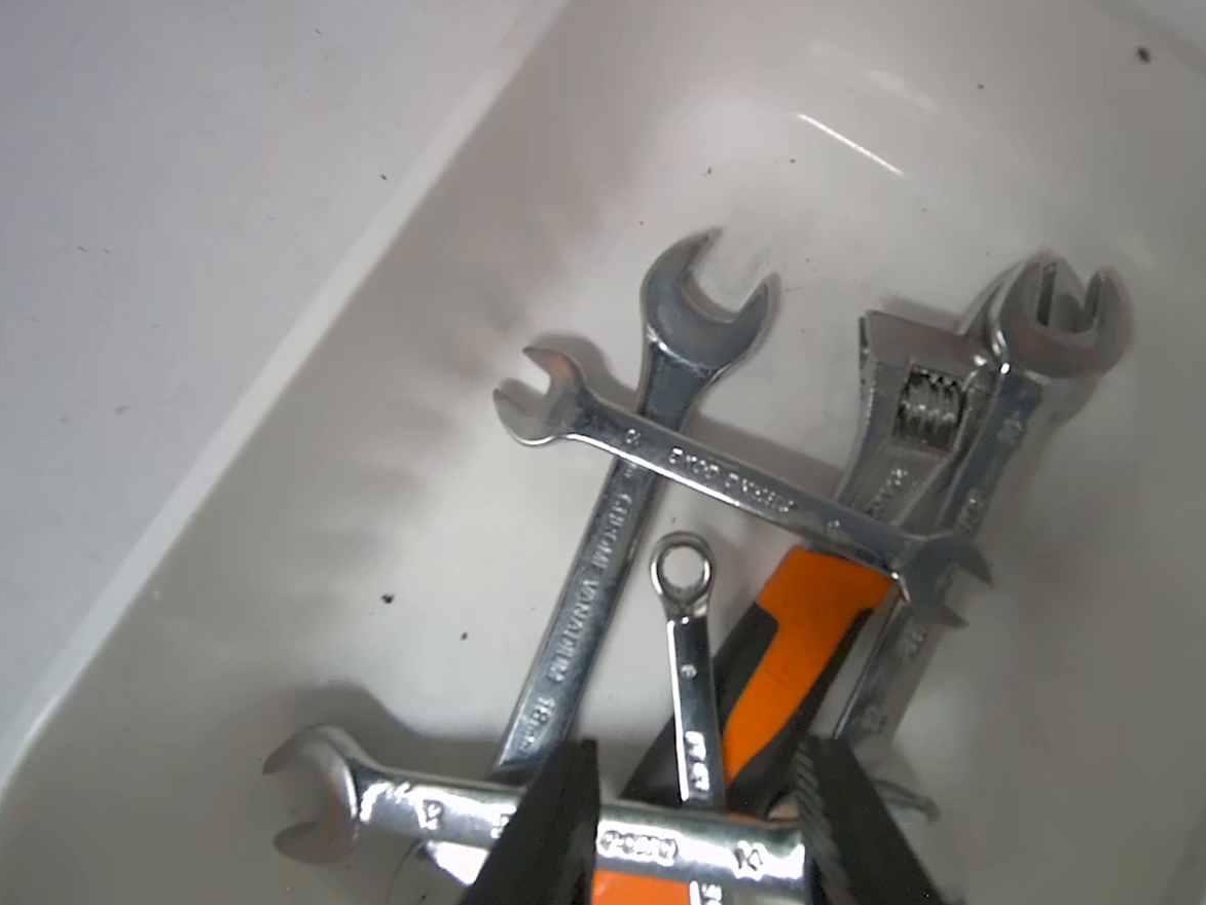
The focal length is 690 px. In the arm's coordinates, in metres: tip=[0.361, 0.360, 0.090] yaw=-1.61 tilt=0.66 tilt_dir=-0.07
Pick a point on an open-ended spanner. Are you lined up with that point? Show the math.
Open-ended spanner: at (686, 845)
Spot straight below the gripper: (682, 680)
Offset right in the image ≈ 0.001 m
Offset up in the image ≈ -0.030 m
Image right, in the arm's axes = (cos(yaw), sin(yaw)) = (cos(-1.61), sin(-1.61)) = (-0.039, -0.999)
Image up, in the arm's axes = (-sin(yaw), cos(yaw)) = (0.999, -0.039)
Move = offset right * image right + offset up * image up = 0.001 * (-0.039, -0.999) + (-0.030) * (0.999, -0.039) = (-0.030, 0.000) m
New position = tip + move = (0.361, 0.360) + (-0.030, 0.000) = (0.331, 0.360) m
Distance to move = sqrt((-0.030)^2 + 0.000^2) = 0.030 m
Lined up (within 0.02 m)? 0.030 >= 0.02, so no
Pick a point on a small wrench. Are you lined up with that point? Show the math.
Small wrench: at (919, 558)
Spot straight below the gripper: (682, 680)
Offset right in the image ≈ 0.054 m
Offset up in the image ≈ 0.026 m
Image right, in the arm's axes = (cos(yaw), sin(yaw)) = (cos(-1.61), sin(-1.61)) = (-0.039, -0.999)
Image up, in the arm's axes = (-sin(yaw), cos(yaw)) = (0.999, -0.039)
Move = offset right * image right + offset up * image up = 0.054 * (-0.039, -0.999) + 0.026 * (0.999, -0.039) = (0.024, -0.055) m
New position = tip + move = (0.361, 0.360) + (0.024, -0.055) = (0.385, 0.305) m
Distance to move = sqrt(0.024^2 + (-0.055)^2) = 0.060 m
Lined up (within 0.02 m)? 0.060 >= 0.02, so no
